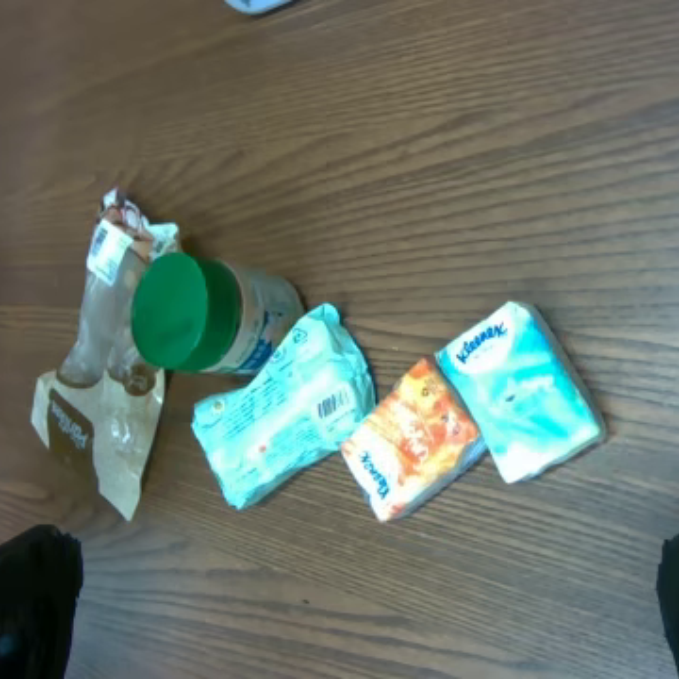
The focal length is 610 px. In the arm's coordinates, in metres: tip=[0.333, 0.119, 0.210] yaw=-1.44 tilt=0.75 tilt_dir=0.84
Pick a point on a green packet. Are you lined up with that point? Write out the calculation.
Green packet: pixel (270, 425)
Spot straight below the gripper: (630, 462)
Error right in the image ≈ -0.200 m
Error up in the image ≈ 0.013 m
Image right, in the arm's axes = (cos(yaw), sin(yaw)) = (cos(-1.44), sin(-1.44)) = (0.130, -0.991)
Image up, in the arm's axes = (-sin(yaw), cos(yaw)) = (0.991, 0.130)
Move = error right · image right + error up · image up = -0.200 · (0.130, -0.991) + 0.013 · (0.991, 0.130) = (-0.013, 0.200) m
Target = tip + move = (0.333, 0.119) + (-0.013, 0.200) = (0.320, 0.319) m
Length of the move = √((-0.013)² + 0.200²) = 0.200 m
Lined up (within 0.02 m)? 0.200 ≥ 0.02, so no
